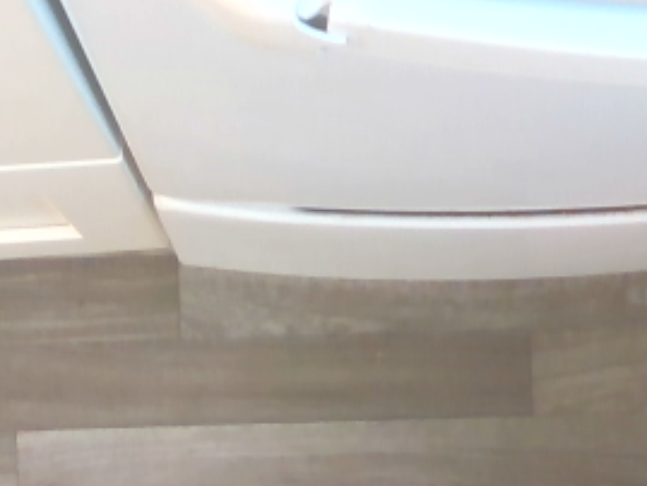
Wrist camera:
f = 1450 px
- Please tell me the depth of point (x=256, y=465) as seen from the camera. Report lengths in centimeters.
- 113.2 centimeters
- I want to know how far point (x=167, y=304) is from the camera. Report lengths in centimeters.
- 114.3 centimeters
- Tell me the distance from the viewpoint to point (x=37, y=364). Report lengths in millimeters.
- 1135 millimeters
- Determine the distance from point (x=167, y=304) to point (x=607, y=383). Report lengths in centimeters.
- 34.8 centimeters
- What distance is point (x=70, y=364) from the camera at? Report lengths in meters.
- 1.136 meters
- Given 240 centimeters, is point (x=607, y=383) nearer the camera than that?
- yes
